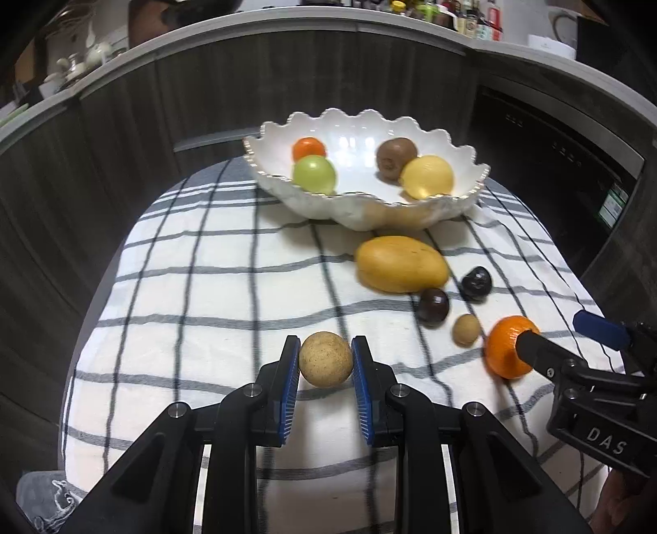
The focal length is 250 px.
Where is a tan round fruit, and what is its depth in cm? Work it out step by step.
Location: (325, 360)
Endpoints: (326, 331), (326, 388)
Size in pixels = 388 - 331 = 57 px
True size: about 2.5 cm
Depth = focal length * true size / size in pixels = 250 * 2.5 / 57 = 11.0 cm
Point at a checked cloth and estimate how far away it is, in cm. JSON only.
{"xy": [205, 288], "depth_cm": 19.5}
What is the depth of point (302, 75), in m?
0.540
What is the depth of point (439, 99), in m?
0.599
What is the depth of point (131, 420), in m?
0.115
